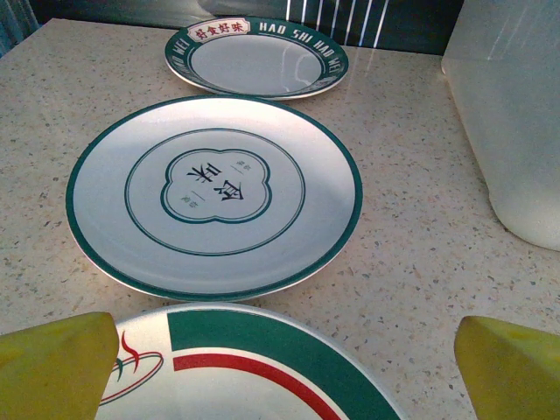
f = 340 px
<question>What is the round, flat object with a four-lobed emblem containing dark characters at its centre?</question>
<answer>A plate</answer>
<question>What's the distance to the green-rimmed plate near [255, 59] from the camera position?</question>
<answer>35.5 centimeters</answer>
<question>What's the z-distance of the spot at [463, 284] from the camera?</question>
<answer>19.7 centimeters</answer>
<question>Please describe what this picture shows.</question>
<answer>Three white plates with green decoration are arranged in a row on a speckled beige surface, with a whitish object at the right and two yellow-green gripper fingers at the lower edges.</answer>
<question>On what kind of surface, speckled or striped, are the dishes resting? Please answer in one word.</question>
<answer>Speckled</answer>
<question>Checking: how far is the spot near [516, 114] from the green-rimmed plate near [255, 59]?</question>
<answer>24.6 centimeters</answer>
